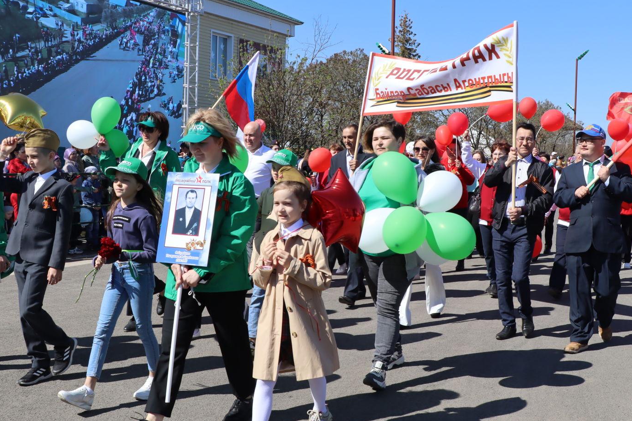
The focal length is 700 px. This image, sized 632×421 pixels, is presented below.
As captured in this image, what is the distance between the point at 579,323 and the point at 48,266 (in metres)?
4.53

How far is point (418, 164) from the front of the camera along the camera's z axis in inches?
229

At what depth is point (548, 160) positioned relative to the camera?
16249 mm

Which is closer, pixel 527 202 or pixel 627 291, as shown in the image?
pixel 527 202

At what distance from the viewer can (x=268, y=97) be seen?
20.5 meters

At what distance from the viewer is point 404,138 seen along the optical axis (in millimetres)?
5647

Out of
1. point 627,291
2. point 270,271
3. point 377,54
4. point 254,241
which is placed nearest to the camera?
point 270,271

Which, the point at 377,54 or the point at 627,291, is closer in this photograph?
the point at 377,54

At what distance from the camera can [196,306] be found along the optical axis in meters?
4.17

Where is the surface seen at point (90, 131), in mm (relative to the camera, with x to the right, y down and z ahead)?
(-2570, -902, 8071)

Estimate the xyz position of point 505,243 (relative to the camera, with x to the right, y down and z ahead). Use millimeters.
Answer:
(1890, 325, 6869)

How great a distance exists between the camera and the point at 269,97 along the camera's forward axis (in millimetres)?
20452

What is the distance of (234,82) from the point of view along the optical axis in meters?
8.26

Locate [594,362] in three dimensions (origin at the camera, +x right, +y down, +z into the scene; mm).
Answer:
(2404, 1310, 5911)

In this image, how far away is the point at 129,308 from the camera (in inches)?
292

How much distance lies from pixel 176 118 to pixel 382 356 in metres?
19.1

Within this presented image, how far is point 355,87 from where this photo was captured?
31.1 m

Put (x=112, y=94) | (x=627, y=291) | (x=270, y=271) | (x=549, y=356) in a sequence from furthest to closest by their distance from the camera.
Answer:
(x=112, y=94) > (x=627, y=291) > (x=549, y=356) > (x=270, y=271)

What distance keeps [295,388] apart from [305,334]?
4.61ft

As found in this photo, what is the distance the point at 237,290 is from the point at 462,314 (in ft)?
14.3

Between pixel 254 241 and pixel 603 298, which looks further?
pixel 603 298

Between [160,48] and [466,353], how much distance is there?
1867cm

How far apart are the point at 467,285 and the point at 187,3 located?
15.1 metres
